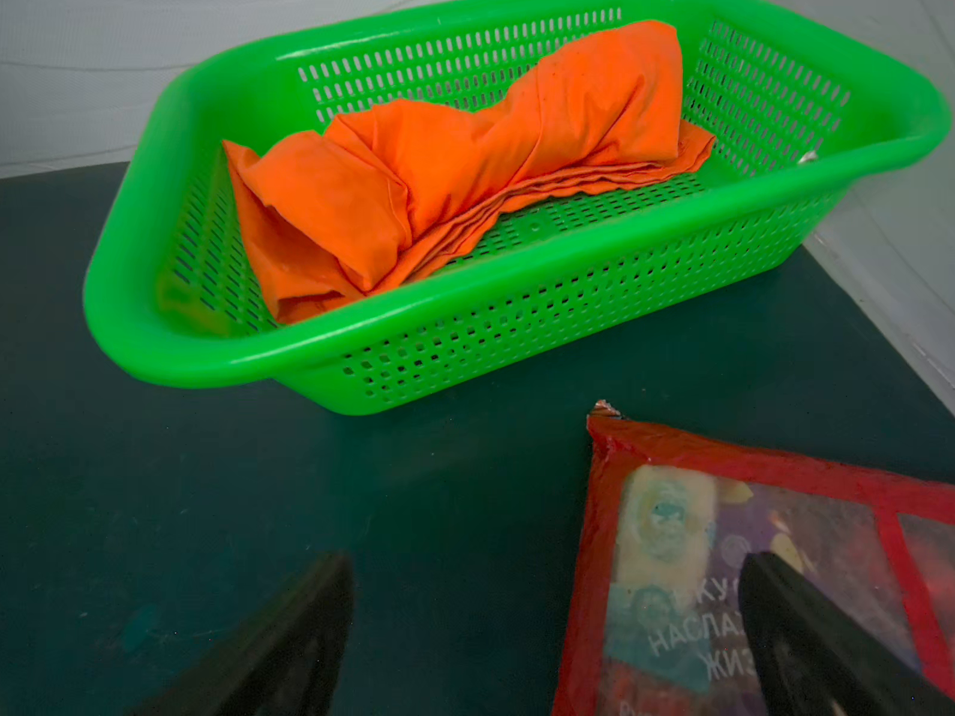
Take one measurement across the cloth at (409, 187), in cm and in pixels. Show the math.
Actual span ≈ 29.4 cm
Endpoints: (242, 237), (680, 109)
Apparent span = sqrt((680 - 242)^2 + (237 - 109)^2) = 456 px
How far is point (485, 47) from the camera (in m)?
0.30
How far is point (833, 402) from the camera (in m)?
0.23
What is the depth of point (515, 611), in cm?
17.0
